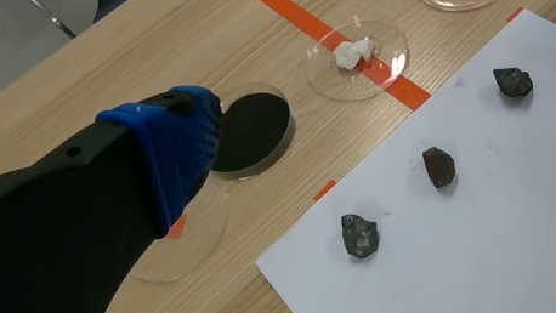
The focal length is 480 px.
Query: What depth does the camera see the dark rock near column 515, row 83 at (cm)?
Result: Approximately 34.2 centimeters
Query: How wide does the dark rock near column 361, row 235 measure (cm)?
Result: Approximately 2.3 centimeters
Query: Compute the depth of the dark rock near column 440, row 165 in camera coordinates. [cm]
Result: Approximately 31.8 centimeters
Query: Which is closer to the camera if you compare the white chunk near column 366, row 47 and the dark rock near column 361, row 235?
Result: The dark rock
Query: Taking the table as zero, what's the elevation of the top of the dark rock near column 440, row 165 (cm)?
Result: Approximately 1.9 centimeters
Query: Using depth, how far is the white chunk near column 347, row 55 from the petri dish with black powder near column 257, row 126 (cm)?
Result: Approximately 9.6 centimeters
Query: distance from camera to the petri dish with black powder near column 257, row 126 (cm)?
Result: Approximately 39.4 centimeters
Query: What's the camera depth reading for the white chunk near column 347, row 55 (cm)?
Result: Approximately 40.4 centimeters
